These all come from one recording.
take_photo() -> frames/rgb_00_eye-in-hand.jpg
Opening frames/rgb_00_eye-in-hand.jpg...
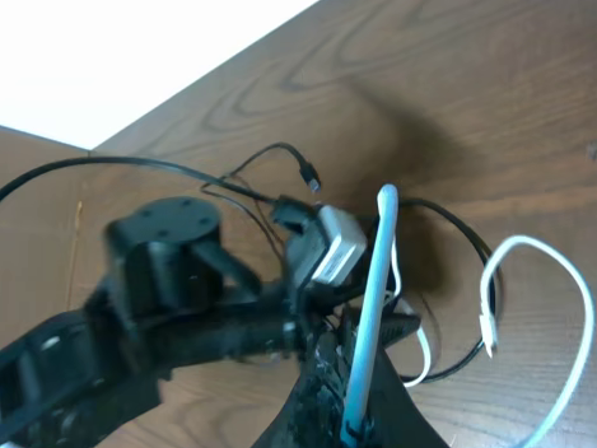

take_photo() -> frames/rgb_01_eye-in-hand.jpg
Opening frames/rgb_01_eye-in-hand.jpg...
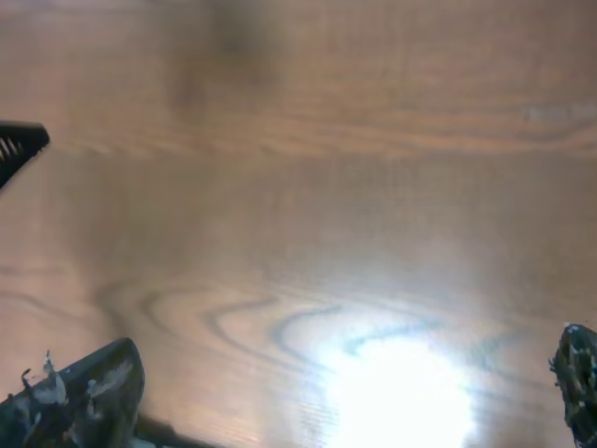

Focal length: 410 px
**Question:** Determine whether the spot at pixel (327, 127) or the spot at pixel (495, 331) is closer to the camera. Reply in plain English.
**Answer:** Looking at the spot at pixel (327, 127) and the spot at pixel (495, 331), what sits nearer the lens is the spot at pixel (495, 331).

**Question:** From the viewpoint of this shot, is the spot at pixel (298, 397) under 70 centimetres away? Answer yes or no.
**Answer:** Yes

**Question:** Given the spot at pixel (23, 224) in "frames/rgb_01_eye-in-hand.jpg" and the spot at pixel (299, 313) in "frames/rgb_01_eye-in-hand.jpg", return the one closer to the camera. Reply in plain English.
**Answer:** Between the spot at pixel (23, 224) in "frames/rgb_01_eye-in-hand.jpg" and the spot at pixel (299, 313) in "frames/rgb_01_eye-in-hand.jpg", the one that comes first in depth is the spot at pixel (299, 313) in "frames/rgb_01_eye-in-hand.jpg".

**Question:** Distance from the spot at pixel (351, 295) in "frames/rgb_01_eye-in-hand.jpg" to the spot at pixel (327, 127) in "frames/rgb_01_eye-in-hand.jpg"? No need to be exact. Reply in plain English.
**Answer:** As the crow flies, the spot at pixel (327, 127) in "frames/rgb_01_eye-in-hand.jpg" to the spot at pixel (351, 295) in "frames/rgb_01_eye-in-hand.jpg" is 20 centimetres.

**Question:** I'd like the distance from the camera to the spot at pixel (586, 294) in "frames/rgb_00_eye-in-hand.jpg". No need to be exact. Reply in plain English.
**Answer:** The distance from the camera to the spot at pixel (586, 294) in "frames/rgb_00_eye-in-hand.jpg" comes out to 29 centimetres.

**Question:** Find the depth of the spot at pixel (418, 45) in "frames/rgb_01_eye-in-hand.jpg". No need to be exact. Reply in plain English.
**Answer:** The spot at pixel (418, 45) in "frames/rgb_01_eye-in-hand.jpg" appears at a camera distance of 45 centimetres.

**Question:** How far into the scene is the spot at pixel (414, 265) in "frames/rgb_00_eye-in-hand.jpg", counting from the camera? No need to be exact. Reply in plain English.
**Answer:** The camera is separated from the spot at pixel (414, 265) in "frames/rgb_00_eye-in-hand.jpg" by 40 centimetres.

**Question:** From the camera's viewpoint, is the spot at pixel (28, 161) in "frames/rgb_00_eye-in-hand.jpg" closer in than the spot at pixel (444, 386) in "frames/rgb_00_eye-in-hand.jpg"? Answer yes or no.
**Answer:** No

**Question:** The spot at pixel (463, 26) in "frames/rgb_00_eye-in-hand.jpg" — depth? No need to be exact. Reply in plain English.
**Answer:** The spot at pixel (463, 26) in "frames/rgb_00_eye-in-hand.jpg" appears at a camera distance of 40 centimetres.

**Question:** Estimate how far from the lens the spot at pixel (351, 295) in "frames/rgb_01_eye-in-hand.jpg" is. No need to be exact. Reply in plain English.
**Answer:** The spot at pixel (351, 295) in "frames/rgb_01_eye-in-hand.jpg" is at a depth of 48 centimetres.

